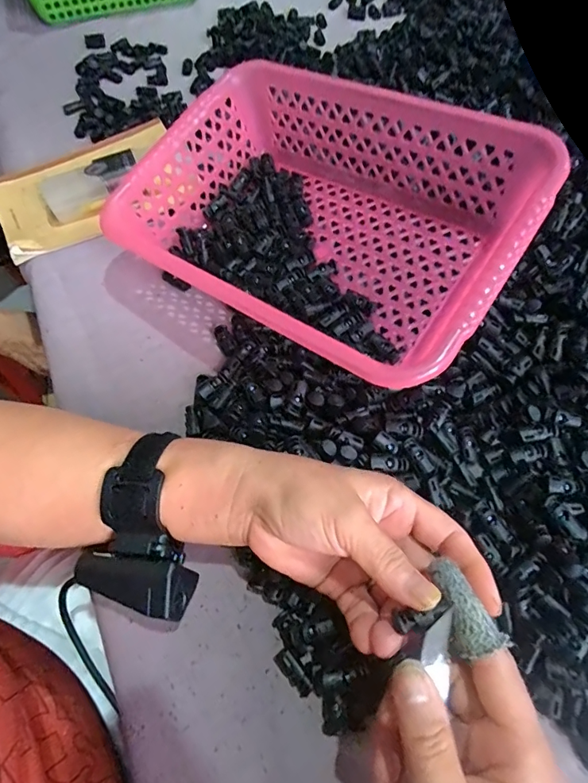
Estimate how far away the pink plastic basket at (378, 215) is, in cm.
35.7
